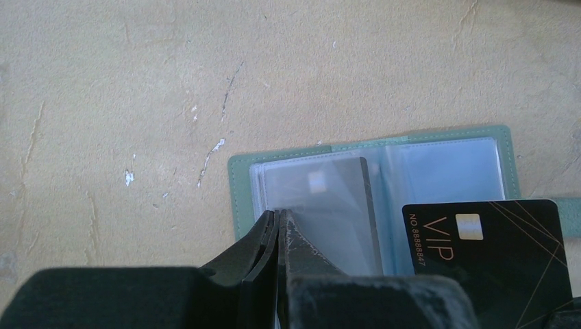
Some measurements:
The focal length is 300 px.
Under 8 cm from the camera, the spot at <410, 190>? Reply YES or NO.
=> NO
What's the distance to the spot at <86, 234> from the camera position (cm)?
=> about 16.4 cm
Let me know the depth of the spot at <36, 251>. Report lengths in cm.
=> about 16.4 cm
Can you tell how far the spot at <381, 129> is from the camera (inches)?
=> about 6.6 in
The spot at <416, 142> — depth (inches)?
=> about 6.6 in
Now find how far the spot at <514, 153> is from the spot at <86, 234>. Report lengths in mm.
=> about 249 mm
